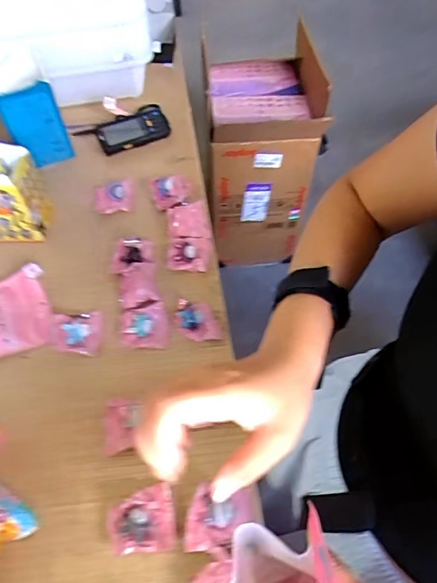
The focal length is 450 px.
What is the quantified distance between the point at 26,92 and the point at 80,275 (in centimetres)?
33.5

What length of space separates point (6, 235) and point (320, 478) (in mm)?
663

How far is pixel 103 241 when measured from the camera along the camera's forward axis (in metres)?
0.808

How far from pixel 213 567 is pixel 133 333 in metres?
0.335

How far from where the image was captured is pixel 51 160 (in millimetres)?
931

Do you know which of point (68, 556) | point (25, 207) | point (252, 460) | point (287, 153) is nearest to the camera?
point (252, 460)

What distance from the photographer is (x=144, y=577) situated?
53.5 cm

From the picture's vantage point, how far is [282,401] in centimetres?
28.1

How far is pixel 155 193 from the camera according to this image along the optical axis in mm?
869

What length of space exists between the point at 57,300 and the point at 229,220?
819mm

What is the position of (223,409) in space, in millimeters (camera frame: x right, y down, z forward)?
(3, 70, 267)

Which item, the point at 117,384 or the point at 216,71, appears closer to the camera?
the point at 117,384

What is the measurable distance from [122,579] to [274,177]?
42.92 inches

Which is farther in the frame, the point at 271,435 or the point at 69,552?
the point at 69,552

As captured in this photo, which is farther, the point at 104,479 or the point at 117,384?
the point at 117,384

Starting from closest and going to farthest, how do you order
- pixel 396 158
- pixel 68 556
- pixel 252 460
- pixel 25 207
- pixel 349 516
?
pixel 252 460 → pixel 396 158 → pixel 349 516 → pixel 68 556 → pixel 25 207

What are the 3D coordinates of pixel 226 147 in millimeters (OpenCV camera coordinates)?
(22, -393, 1229)

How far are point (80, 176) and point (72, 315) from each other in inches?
13.44

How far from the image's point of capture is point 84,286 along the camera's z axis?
0.772m

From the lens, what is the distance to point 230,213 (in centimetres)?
144.4

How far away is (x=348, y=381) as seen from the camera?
499 millimetres

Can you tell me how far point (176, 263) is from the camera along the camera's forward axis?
0.771 metres

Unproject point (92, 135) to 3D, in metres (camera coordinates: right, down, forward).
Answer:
(-0.278, -0.342, 0.992)
